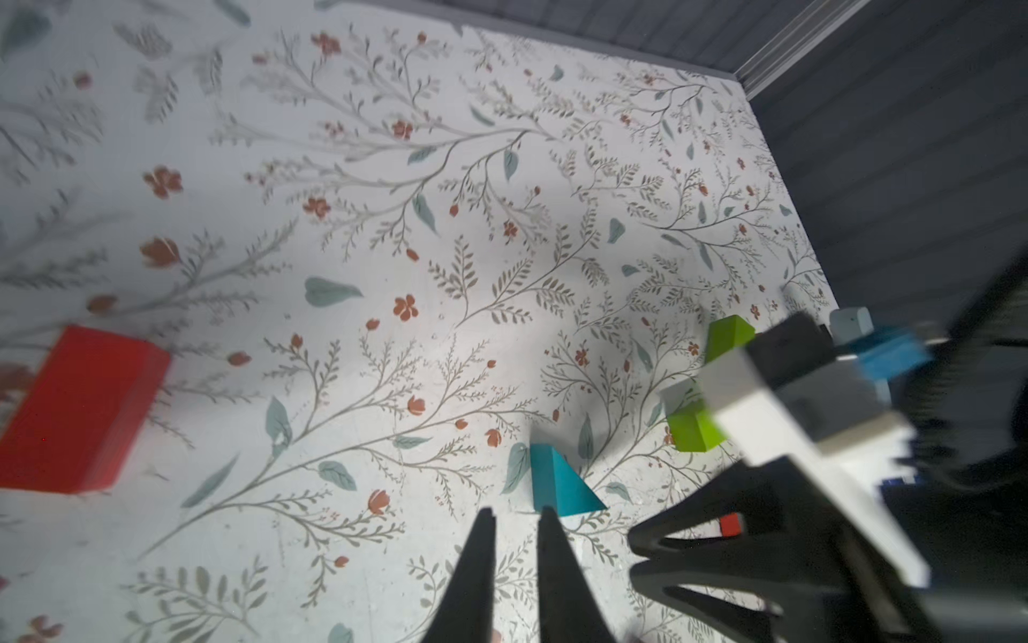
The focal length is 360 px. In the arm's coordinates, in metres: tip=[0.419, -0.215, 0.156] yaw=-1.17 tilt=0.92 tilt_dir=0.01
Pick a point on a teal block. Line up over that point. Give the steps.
Teal block: at (562, 492)
Where the gripper would land: (408, 491)
Gap right in the picture ≈ 0.088 m
Gap up in the picture ≈ -0.002 m
Picture right, in the arm's axes = (cos(yaw), sin(yaw)) = (cos(-1.17), sin(-1.17)) = (0.390, -0.921)
Picture up, in the arm's axes = (-sin(yaw), cos(yaw)) = (0.921, 0.390)
Move = gap right × picture right + gap up × picture up = 0.088 × (0.390, -0.921) + (-0.002) × (0.921, 0.390) = (0.032, -0.082) m
Target = tip + move = (0.419, -0.215) + (0.032, -0.082) = (0.451, -0.297) m
Distance to move = √(0.032² + (-0.082)²) = 0.088 m
Lined up before the move (within 0.02 m)? 0.088 ≥ 0.02, so no
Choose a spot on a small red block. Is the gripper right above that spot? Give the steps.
Small red block: at (94, 376)
Where the gripper would land: (408, 491)
Gap right in the picture ≈ -0.136 m
Gap up in the picture ≈ 0.046 m
Picture right, in the arm's axes = (cos(yaw), sin(yaw)) = (cos(-1.17), sin(-1.17)) = (0.390, -0.921)
Picture up, in the arm's axes = (-sin(yaw), cos(yaw)) = (0.921, 0.390)
Move = gap right × picture right + gap up × picture up = -0.136 × (0.390, -0.921) + 0.046 × (0.921, 0.390) = (-0.011, 0.143) m
Target = tip + move = (0.419, -0.215) + (-0.011, 0.143) = (0.408, -0.072) m
Distance to move = √((-0.011)² + 0.143²) = 0.143 m
Lined up (within 0.02 m)? 0.143 ≥ 0.02, so no
